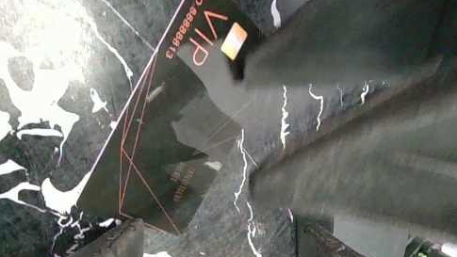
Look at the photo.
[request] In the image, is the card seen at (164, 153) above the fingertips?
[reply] yes
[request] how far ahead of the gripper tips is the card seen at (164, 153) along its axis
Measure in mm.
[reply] 19
